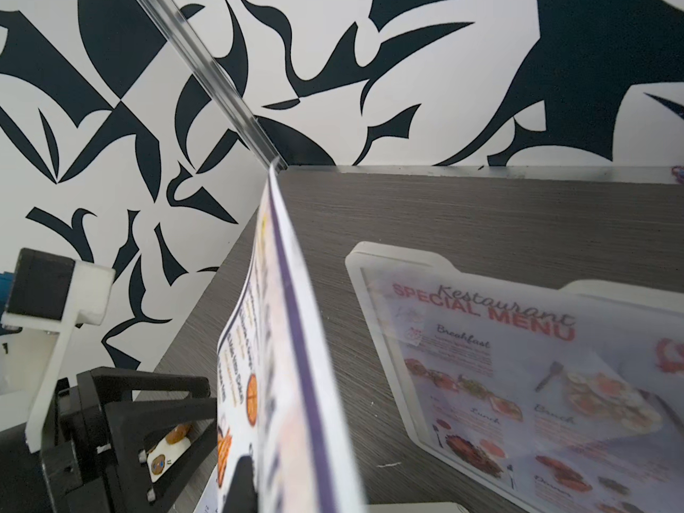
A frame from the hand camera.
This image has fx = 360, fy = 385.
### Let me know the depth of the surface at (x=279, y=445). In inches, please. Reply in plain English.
In camera coordinates, the surface at (x=279, y=445) has a depth of 2.7 inches.

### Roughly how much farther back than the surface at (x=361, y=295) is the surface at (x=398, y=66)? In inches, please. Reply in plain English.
The extra depth of the surface at (x=398, y=66) over the surface at (x=361, y=295) is 9.2 inches.

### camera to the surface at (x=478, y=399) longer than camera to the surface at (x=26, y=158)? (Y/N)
N

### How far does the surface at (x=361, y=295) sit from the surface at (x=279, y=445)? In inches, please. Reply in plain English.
Between the surface at (x=279, y=445) and the surface at (x=361, y=295), the distance is 6.5 inches.

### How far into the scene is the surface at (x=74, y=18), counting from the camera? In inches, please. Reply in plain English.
From the viewpoint of this photo, the surface at (x=74, y=18) is 18.2 inches away.

